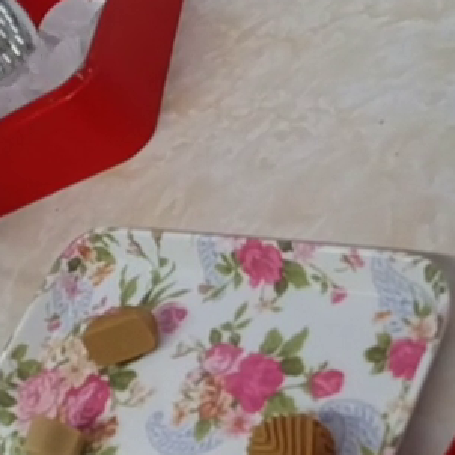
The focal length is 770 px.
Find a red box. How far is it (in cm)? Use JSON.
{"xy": [95, 122], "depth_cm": 41.3}
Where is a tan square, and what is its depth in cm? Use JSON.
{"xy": [54, 443], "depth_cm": 30.4}
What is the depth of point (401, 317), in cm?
26.5
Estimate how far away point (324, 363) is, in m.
0.274
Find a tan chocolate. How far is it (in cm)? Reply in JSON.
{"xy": [122, 335], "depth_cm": 32.2}
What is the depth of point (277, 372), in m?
0.283
